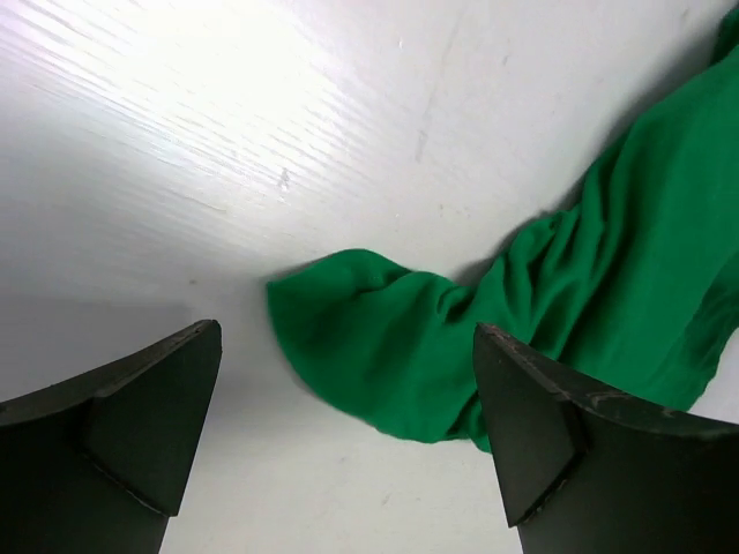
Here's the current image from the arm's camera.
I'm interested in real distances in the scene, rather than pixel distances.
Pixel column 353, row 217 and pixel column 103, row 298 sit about 10.0 cm from each other.
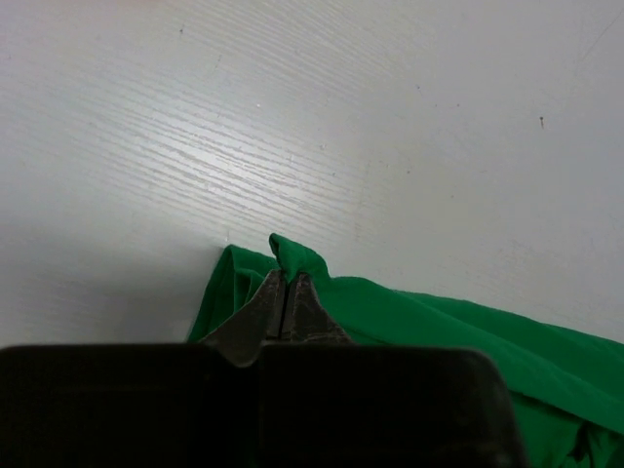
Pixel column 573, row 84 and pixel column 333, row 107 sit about 23.4 cm from each other.
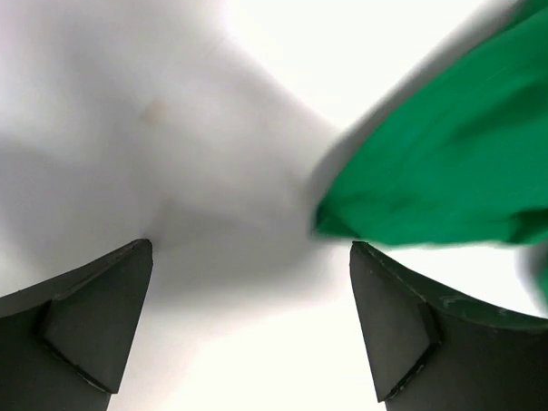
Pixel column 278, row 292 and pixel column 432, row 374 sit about 10.6 cm from each other.
